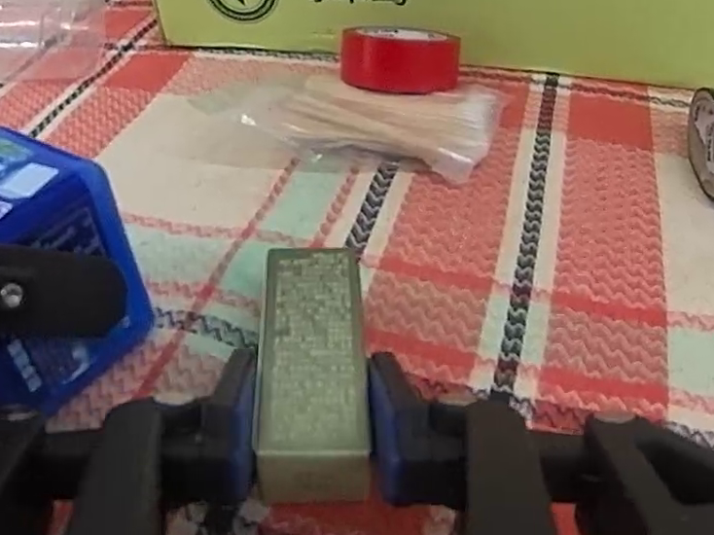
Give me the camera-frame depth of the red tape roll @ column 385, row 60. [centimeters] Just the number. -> 26.0
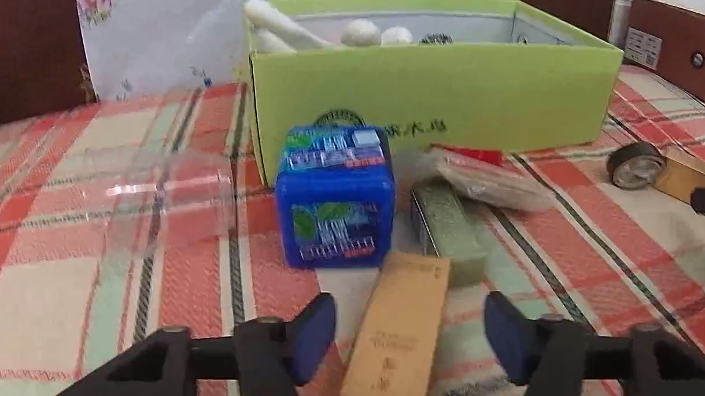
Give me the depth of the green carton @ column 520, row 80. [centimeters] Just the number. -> 27.7
